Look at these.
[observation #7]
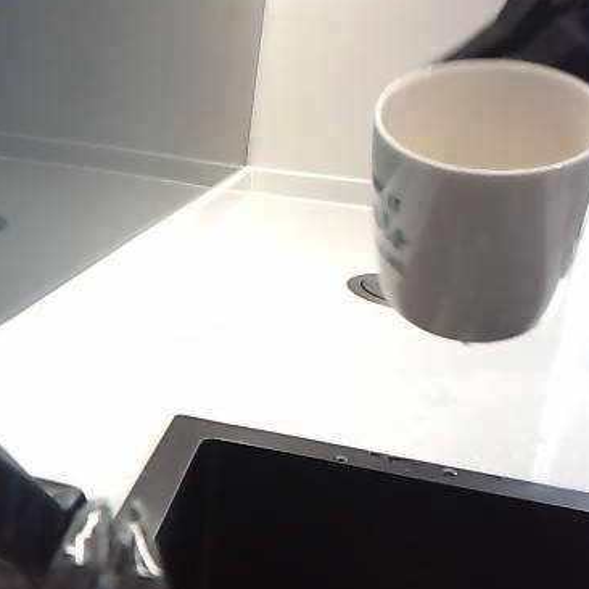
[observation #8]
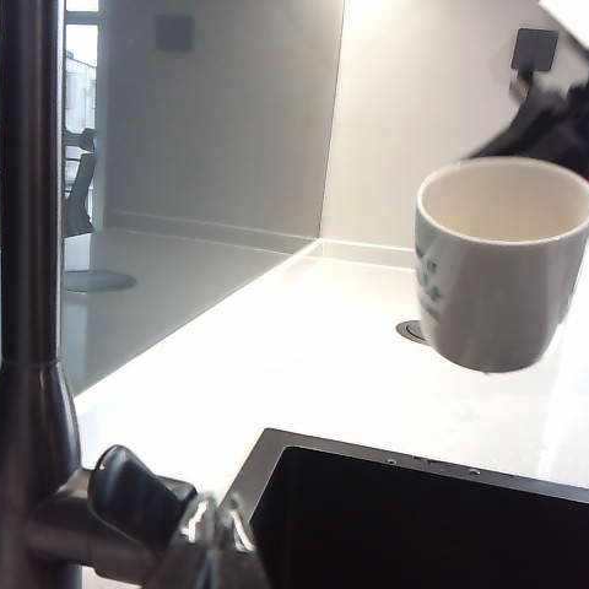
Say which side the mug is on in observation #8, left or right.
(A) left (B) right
(B)
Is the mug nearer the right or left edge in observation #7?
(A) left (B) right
(B)
